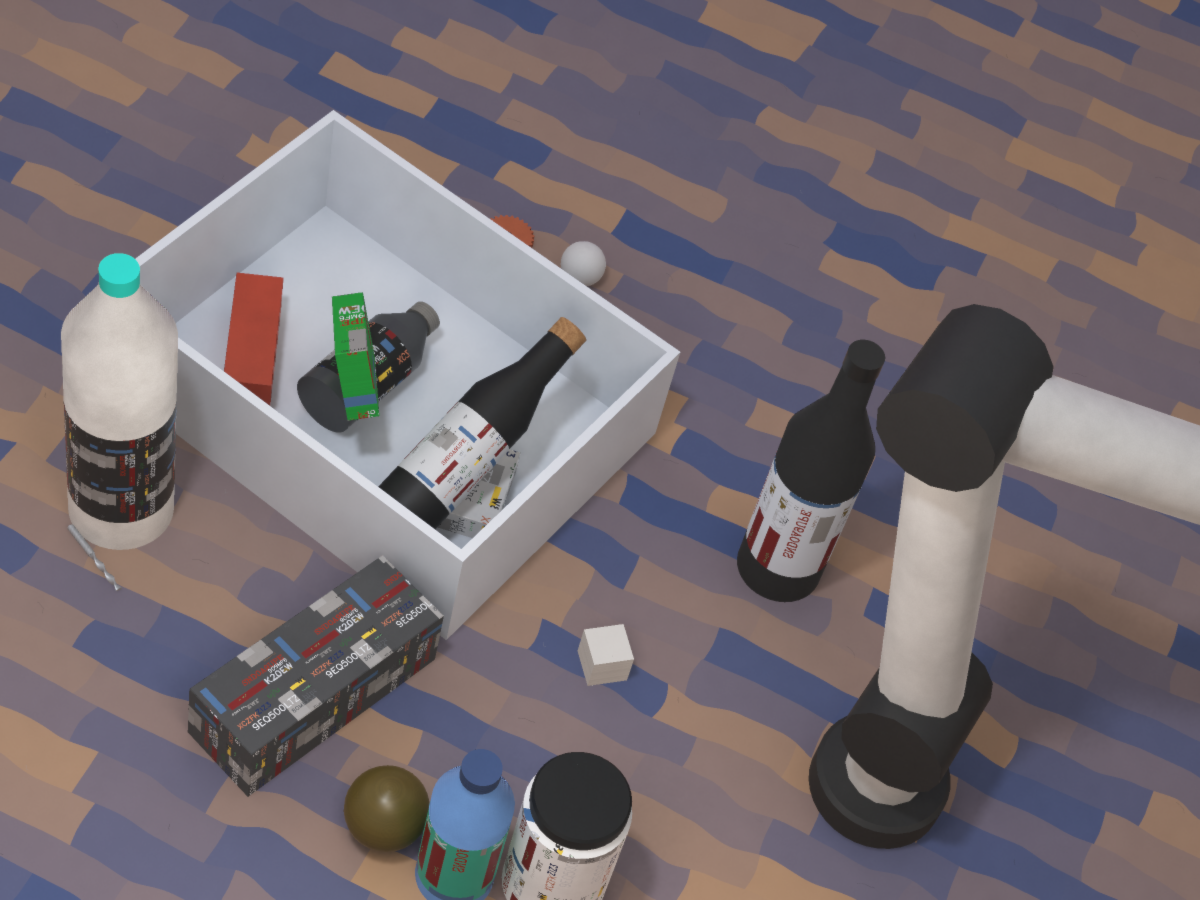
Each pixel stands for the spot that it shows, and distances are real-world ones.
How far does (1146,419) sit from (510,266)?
679 millimetres

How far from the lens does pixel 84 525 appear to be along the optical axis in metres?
1.88

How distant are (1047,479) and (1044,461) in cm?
59.8

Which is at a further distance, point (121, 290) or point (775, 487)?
point (775, 487)

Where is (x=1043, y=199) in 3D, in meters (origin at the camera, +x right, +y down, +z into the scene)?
(0.456, -0.258, 2.321)

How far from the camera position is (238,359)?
1.96 metres

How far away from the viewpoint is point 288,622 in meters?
1.80

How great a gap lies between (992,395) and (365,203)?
821 mm

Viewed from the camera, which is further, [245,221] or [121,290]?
[245,221]

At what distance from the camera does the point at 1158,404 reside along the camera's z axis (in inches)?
85.86

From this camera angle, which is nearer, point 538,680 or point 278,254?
point 538,680

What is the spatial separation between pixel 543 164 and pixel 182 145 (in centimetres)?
35.1

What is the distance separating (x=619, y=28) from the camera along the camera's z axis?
2368 mm

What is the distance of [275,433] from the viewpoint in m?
1.86

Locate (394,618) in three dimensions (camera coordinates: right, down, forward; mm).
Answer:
(-165, 135, 1814)

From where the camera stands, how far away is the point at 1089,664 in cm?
198.6

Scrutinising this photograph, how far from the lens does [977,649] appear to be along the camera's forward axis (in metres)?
1.98
